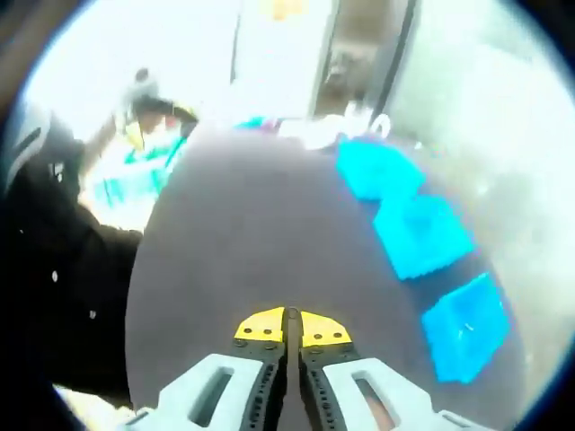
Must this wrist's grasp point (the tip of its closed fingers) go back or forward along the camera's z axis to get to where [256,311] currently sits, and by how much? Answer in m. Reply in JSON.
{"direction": "forward", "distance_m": 0.049}

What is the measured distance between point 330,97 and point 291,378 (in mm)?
1710

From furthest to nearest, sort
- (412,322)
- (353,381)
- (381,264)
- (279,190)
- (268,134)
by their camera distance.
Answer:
(268,134) → (279,190) → (381,264) → (412,322) → (353,381)

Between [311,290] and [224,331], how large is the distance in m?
0.104

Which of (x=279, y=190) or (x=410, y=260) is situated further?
(x=279, y=190)

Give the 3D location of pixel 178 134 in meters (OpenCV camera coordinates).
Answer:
(-0.980, -0.719, 1.219)

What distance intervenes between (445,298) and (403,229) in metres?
0.106

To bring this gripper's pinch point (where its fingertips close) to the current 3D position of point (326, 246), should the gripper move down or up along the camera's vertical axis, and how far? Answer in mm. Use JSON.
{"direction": "up", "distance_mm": 23}

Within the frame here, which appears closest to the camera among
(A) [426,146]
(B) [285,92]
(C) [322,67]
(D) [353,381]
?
(D) [353,381]

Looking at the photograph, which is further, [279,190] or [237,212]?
[279,190]

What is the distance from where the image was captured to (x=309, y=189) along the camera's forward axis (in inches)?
12.53

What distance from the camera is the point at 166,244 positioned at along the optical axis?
203mm

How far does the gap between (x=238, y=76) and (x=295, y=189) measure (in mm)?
1522

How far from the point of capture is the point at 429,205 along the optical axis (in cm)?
28.5

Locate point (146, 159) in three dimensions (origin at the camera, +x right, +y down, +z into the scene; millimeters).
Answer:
(-1066, -441, 980)

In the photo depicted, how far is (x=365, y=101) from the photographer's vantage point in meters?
0.685

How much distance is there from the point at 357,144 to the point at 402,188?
0.131 meters

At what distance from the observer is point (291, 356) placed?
14.9cm

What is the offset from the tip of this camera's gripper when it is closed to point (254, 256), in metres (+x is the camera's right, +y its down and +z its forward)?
(-0.062, -0.014, 0.092)

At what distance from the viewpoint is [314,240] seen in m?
0.250

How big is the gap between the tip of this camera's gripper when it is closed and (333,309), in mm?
80

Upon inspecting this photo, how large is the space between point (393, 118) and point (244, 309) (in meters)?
0.798

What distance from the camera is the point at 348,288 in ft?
0.690

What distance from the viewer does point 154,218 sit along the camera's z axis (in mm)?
225

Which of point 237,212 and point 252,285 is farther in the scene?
point 237,212

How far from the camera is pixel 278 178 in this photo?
0.326 metres

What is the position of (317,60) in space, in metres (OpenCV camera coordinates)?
(0.160, -1.301, 1.123)
